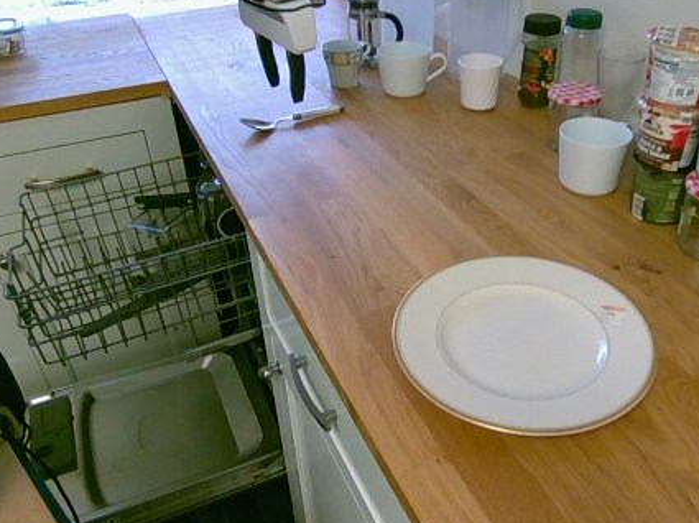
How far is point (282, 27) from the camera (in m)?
0.95
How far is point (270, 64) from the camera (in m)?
1.08
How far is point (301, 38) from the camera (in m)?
0.94
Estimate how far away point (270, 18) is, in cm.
97.7
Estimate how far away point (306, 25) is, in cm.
93.4
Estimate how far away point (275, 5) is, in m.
0.92
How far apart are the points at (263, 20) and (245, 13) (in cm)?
7.3
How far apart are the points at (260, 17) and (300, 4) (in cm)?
11.4
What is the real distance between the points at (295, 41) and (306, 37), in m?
0.02
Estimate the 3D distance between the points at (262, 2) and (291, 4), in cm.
6.9
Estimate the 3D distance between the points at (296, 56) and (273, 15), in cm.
6.9
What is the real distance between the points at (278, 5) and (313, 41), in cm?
7.0
